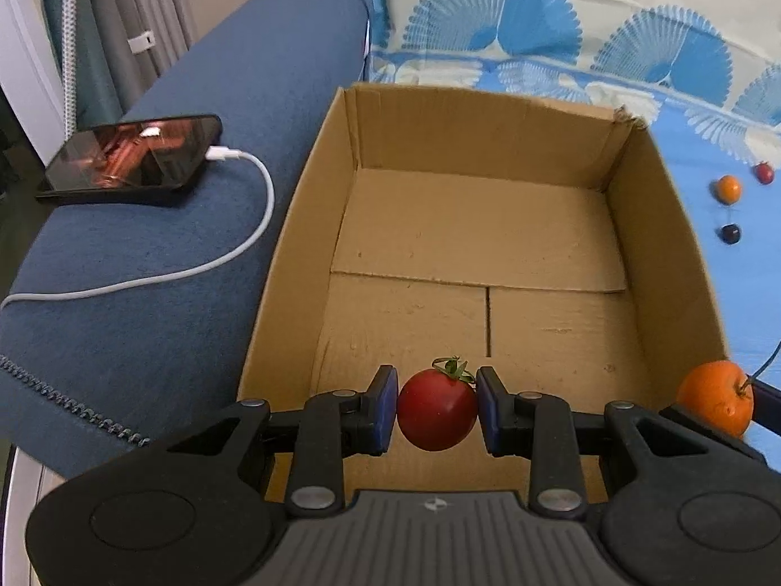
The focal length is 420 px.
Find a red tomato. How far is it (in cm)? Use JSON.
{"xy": [436, 405], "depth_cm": 13.5}
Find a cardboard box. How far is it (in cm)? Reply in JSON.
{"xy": [521, 235], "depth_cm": 38.1}
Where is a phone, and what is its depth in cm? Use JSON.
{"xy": [148, 161], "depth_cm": 21.9}
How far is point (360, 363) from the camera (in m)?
0.31
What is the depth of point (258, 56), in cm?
33.6
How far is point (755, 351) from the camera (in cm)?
34.4
